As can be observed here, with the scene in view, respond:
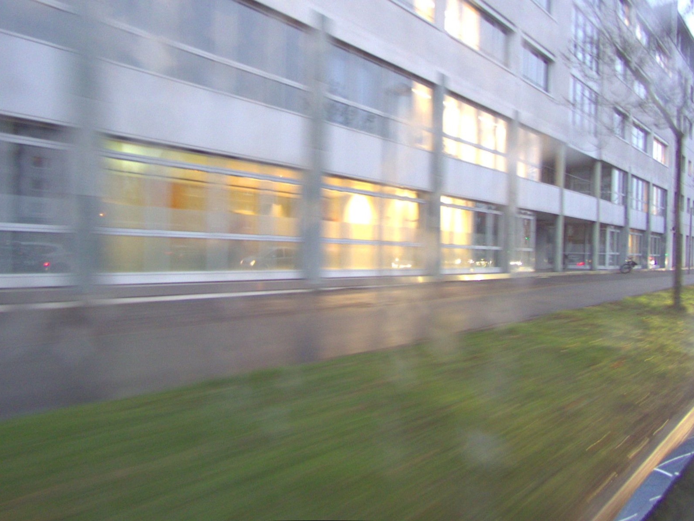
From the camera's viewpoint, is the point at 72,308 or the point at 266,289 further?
the point at 266,289

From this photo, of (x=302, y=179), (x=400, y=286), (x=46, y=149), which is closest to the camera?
(x=46, y=149)

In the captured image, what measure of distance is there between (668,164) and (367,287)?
35.5m

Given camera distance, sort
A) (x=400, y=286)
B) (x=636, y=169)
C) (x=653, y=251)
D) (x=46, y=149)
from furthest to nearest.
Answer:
(x=653, y=251)
(x=636, y=169)
(x=400, y=286)
(x=46, y=149)

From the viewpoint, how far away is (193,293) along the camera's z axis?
29.2ft

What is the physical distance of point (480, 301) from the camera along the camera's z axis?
10.1 m

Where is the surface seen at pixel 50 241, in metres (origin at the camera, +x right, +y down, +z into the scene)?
(-5.31, -0.33, 7.42)

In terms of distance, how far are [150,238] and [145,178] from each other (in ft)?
18.9

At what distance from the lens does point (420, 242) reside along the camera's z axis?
1471 cm

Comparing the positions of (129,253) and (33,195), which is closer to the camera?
(33,195)

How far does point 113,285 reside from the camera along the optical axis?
781cm

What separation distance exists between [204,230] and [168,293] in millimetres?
1665

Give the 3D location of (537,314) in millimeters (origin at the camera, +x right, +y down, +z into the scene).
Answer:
(3568, 981, 8350)

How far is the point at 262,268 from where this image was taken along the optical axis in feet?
34.3

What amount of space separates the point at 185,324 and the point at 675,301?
10935 mm

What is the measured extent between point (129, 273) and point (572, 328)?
8113 millimetres

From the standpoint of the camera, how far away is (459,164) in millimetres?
15901

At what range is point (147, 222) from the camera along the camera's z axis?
8.56m

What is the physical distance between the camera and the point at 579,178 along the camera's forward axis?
3072 centimetres

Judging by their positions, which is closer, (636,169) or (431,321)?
(431,321)

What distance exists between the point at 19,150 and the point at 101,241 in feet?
6.72

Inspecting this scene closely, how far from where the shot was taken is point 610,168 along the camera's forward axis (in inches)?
1159

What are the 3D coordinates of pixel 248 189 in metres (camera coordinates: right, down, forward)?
(-3.72, -2.60, 16.07)
